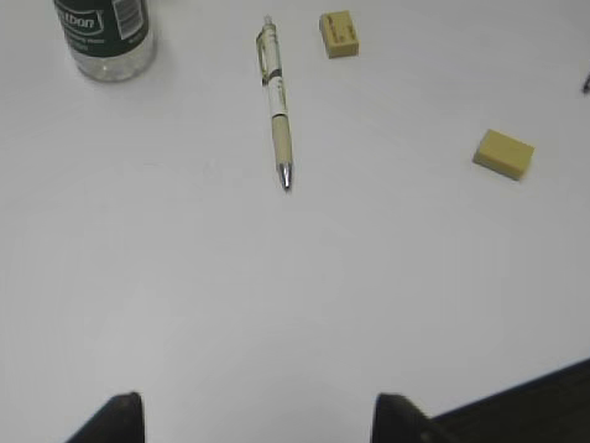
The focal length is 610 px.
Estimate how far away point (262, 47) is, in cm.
43.6
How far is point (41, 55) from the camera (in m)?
0.437
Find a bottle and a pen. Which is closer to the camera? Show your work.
Bottle: pixel (109, 34), depth ≈ 38.8 cm
Pen: pixel (269, 40), depth ≈ 43.2 cm
Compare the depths: 38.8 < 43.2
Closer: bottle
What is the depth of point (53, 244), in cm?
37.1
